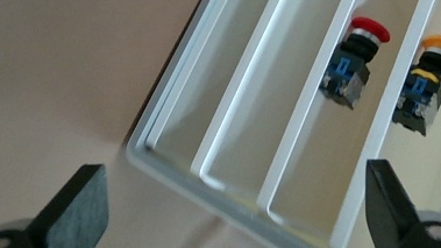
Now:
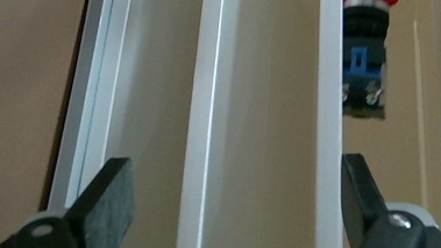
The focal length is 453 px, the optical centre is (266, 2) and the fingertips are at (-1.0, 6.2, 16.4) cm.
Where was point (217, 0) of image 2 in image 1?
[273, 7]
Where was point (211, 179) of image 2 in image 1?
[235, 117]
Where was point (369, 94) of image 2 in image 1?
[340, 87]
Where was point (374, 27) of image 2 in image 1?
[361, 50]
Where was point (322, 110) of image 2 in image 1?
[306, 86]
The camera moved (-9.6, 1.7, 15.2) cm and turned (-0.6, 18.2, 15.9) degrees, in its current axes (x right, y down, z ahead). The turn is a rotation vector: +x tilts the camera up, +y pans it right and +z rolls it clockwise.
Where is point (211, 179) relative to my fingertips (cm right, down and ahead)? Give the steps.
Match in image 1: (235, 117)
Lens distortion: small
Corrected for the turn = (235, 117) rotated by (0.6, -18.2, -15.9) degrees = (120, 144)
Shift in x = 120 - 211 = -91 px
Pixels from centre = 120 - 266 = -146 px
Depth = (focal length * move right - pixels from centre * move ahead) / shift = (453 * (-9.6) - (-146) * 15.2) / (-91) = (-4348.8 - (-2219.2)) / (-91) = -2129.6 / (-91) = 23.4 cm
Right of the camera = (x - centre x) * depth / focal length = (211 - 266) * 23.4 / 453 = -2.8 cm
Down from the camera = (y - centre y) * depth / focal length = (179 - 2) * 23.4 / 453 = 9.1 cm
From the fingertips = (right, down, depth) - fingertips = (-2.8, 9.1, 23.4) - (-1.0, 6.2, 16.4) = (-1.8, 2.9, 7.0) cm
Between the fingers? no
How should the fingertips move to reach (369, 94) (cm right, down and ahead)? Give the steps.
Match in image 1: (340, 87)
Lens distortion: small
Corrected for the turn = (340, 87) rotated by (0.6, -18.2, -15.9) degrees = (216, 78)
Shift in x = 216 - 369 = -153 px
Pixels from centre = 216 - 266 = -50 px
Depth = (focal length * move right - pixels from centre * move ahead) / shift = (453 * (-9.6) - (-50) * 15.2) / (-153) = (-4348.8 - (-760)) / (-153) = -3588.8 / (-153) = 23.5 cm
Right of the camera = (x - centre x) * depth / focal length = (369 - 266) * 23.5 / 453 = 5.3 cm
Down from the camera = (y - centre y) * depth / focal length = (94 - 2) * 23.5 / 453 = 4.8 cm
From the fingertips = (right, down, depth) - fingertips = (5.3, 4.8, 23.5) - (-1.0, 6.2, 16.4) = (6.3, -1.4, 7.1) cm
Between the fingers? no
